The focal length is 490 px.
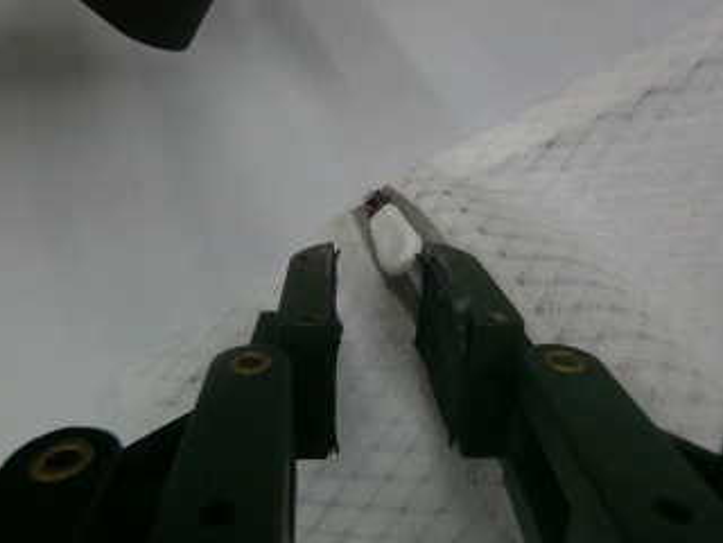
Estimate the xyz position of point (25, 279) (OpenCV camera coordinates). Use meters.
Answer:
(-0.106, 0.002, 0.153)

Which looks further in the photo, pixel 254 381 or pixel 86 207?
pixel 86 207

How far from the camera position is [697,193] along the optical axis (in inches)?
4.58

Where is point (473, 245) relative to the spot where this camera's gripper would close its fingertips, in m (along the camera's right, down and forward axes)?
(0.021, -0.013, 0.010)

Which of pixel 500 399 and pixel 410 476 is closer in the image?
pixel 500 399

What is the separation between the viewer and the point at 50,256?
15.4 cm

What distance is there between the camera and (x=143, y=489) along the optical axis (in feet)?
0.203

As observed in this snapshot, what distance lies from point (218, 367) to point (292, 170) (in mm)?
89

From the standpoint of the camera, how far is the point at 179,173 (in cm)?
15.5

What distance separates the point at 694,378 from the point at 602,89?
0.255ft

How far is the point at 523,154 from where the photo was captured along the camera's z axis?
0.427ft

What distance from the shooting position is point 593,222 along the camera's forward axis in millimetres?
119

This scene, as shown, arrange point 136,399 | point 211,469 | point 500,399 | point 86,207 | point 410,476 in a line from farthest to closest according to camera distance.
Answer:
point 86,207 > point 136,399 > point 410,476 > point 500,399 > point 211,469

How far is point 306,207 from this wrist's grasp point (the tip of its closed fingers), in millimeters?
43

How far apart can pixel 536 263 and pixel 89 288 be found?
12.7 cm

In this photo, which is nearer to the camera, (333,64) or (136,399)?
(136,399)

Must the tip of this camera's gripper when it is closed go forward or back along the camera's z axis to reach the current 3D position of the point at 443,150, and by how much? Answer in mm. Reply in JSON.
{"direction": "forward", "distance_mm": 25}

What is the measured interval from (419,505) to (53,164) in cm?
16.1

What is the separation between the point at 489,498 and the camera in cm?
10.2

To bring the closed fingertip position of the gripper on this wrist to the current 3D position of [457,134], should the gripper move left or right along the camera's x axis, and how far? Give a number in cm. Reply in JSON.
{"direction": "right", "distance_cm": 2.0}

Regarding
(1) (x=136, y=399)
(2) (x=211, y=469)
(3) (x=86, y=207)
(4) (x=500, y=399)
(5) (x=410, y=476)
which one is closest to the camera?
(2) (x=211, y=469)

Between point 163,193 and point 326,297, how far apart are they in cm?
9.7

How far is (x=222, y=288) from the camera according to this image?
0.136 metres

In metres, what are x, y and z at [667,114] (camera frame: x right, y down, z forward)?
(0.078, -0.040, 0.125)

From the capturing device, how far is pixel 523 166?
0.422 ft

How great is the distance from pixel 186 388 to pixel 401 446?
0.174 feet

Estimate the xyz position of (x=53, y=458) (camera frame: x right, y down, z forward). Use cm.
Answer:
(-3.7, 2.2, 5.7)
